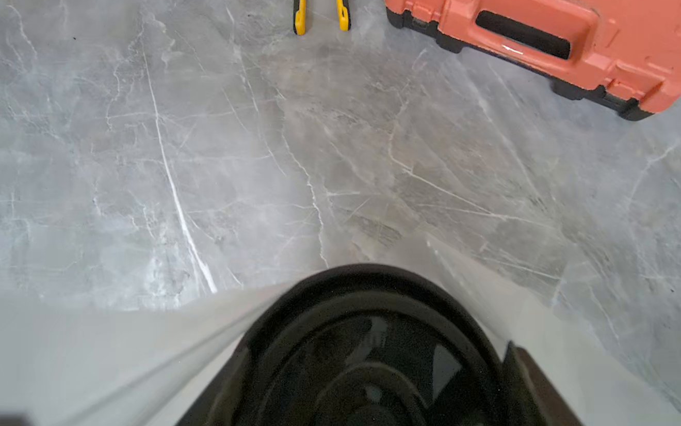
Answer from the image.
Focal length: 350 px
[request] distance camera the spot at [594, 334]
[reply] 10.7 inches
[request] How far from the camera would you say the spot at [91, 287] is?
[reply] 12.2 inches
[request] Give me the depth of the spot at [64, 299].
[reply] 12.2 inches
